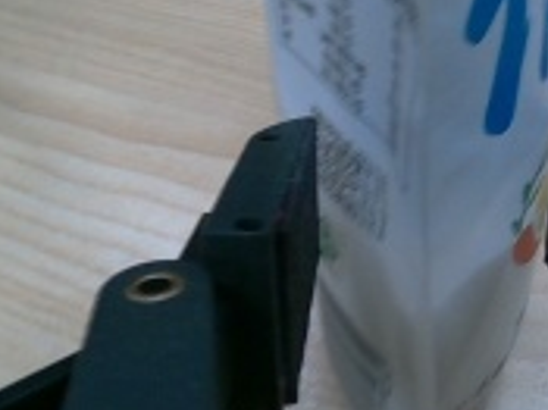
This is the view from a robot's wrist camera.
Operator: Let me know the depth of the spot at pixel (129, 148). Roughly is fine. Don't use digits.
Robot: Two hundred twenty-seven millimetres
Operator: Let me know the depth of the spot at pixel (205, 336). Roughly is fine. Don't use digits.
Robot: Sixty-five millimetres
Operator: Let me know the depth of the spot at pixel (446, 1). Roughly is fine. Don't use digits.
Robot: Seventy-four millimetres
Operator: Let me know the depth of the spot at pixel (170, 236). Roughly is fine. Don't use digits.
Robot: Two hundred one millimetres
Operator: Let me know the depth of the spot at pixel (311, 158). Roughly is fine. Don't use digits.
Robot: Ninety-six millimetres
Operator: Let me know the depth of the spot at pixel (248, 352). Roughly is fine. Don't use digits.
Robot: Seventy-eight millimetres
